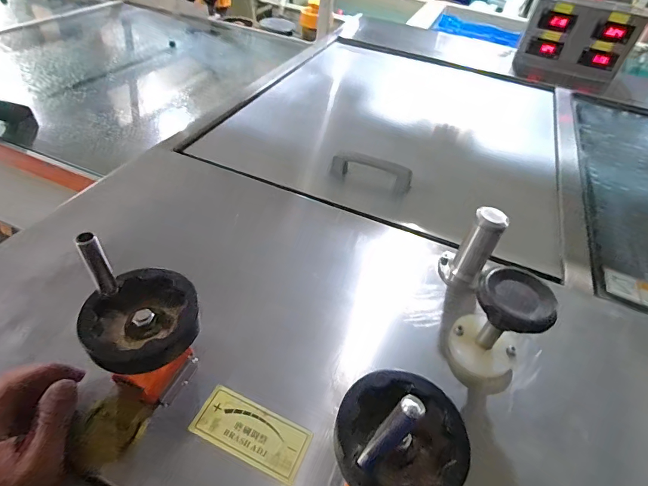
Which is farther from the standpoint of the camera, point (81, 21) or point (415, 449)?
point (81, 21)

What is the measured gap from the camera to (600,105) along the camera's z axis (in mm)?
1043

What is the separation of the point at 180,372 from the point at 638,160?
1.009 m

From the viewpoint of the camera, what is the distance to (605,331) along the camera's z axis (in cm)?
47.6

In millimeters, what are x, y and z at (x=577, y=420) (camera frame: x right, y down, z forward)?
(269, 188, 402)

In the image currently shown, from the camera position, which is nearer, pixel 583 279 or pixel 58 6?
pixel 583 279

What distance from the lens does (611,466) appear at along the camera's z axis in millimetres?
373

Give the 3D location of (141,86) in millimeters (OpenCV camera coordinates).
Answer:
(-586, -503, 1213)

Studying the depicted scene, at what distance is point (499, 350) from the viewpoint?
1.407 feet

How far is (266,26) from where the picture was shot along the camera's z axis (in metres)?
1.550

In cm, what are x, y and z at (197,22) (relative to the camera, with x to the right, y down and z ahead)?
(-54.0, -94.2, 161.9)

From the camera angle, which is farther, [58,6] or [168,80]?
[58,6]

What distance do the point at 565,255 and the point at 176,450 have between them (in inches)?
23.14

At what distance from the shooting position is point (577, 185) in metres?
0.727

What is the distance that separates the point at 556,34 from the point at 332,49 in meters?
0.669

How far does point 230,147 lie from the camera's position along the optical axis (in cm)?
77.1

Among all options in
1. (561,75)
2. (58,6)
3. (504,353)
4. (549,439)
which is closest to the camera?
(549,439)

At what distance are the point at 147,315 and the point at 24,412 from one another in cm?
11.2

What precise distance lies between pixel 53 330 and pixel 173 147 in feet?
1.254

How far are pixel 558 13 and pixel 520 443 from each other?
48.72 inches

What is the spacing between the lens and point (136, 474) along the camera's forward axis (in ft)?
1.104

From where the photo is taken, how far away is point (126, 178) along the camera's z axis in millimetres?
642

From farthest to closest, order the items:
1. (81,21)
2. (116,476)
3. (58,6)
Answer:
(58,6) > (81,21) > (116,476)
